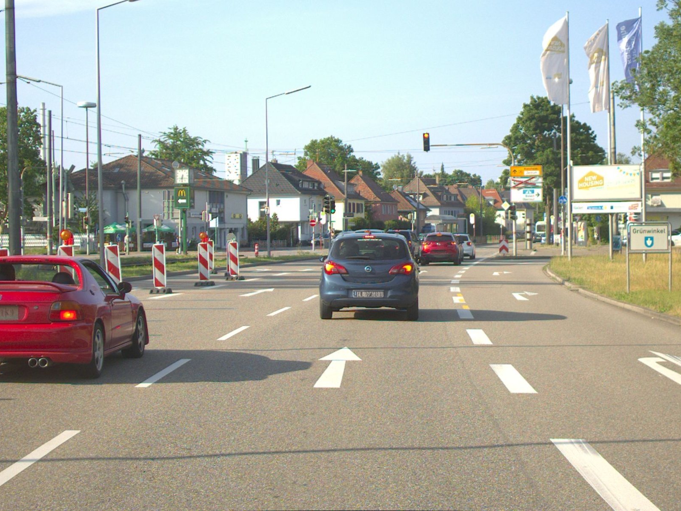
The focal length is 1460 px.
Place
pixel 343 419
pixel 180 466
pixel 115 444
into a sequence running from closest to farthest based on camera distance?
pixel 180 466 → pixel 115 444 → pixel 343 419

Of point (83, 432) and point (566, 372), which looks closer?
point (83, 432)

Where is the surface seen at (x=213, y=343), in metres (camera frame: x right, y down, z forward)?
(-1.67, 1.15, 19.24)

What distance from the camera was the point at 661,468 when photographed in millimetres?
9518

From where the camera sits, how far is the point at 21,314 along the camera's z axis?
1323cm

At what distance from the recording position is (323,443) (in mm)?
10430

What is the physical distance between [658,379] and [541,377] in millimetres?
1212

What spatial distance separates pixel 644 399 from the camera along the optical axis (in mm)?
13357

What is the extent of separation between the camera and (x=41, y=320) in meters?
13.4

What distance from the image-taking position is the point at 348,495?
27.5 feet

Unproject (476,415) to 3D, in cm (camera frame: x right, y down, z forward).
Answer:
(112, 131, 1202)

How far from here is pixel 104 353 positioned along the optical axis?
47.5 feet

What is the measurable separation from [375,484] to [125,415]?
3.76m

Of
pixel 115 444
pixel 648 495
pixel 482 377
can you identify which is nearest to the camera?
pixel 648 495

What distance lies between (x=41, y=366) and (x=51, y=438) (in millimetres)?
2852

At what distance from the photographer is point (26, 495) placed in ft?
27.5

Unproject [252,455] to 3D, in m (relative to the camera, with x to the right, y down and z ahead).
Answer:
(-0.59, 1.34, 9.82)

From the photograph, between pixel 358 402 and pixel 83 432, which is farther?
pixel 358 402

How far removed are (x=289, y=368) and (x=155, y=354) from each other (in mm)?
2306

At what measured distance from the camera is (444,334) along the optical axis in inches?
851

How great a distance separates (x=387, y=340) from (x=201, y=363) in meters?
4.23

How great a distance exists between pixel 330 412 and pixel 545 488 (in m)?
3.78

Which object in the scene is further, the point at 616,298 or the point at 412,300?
the point at 616,298
